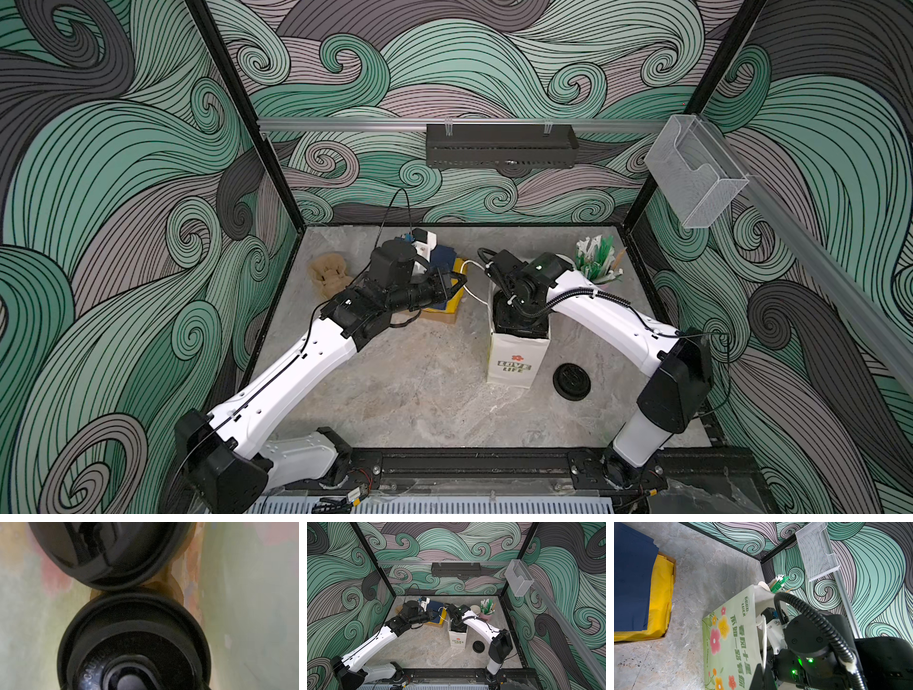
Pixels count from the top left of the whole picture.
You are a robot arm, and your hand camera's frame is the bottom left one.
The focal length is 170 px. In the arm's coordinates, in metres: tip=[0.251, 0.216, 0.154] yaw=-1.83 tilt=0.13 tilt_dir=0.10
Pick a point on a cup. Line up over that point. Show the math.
Cup: pixel (134, 648)
Where the gripper would land: (132, 684)
Offset right in the image ≈ 0.002 m
Offset up in the image ≈ 0.027 m
Image right, in the arm's axes = (cos(yaw), sin(yaw)) = (cos(-1.83), sin(-1.83)) = (-0.256, -0.967)
Image up, in the arm's axes = (-sin(yaw), cos(yaw)) = (0.967, -0.256)
Move = offset right × image right + offset up × image up = 0.002 × (-0.256, -0.967) + 0.027 × (0.967, -0.256) = (0.026, -0.009) m
Goal = tip + move = (0.251, 0.216) + (0.026, -0.009) = (0.277, 0.207) m
Length of the move = √(0.026² + (-0.009)²) = 0.028 m
Lined up already (within 0.02 m)? 0.028 ≥ 0.02, so no
